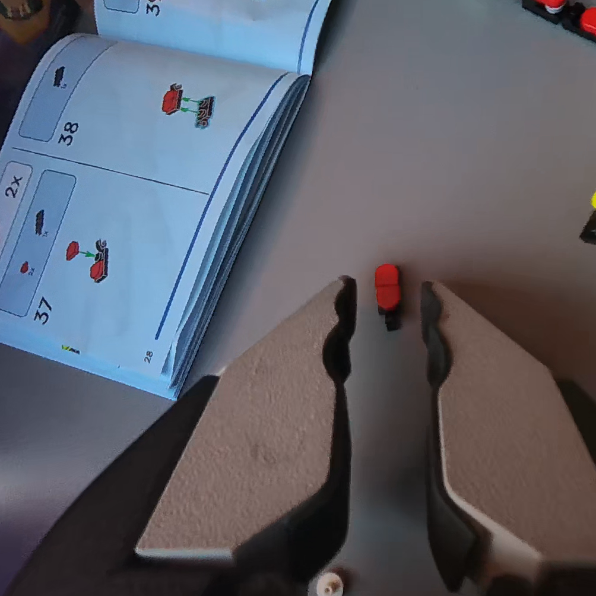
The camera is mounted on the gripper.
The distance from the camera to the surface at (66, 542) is seven centimetres.
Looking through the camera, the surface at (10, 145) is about twenty-two centimetres away.
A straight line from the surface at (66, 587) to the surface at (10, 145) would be nineteen centimetres long.
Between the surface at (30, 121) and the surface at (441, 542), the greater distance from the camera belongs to the surface at (30, 121).
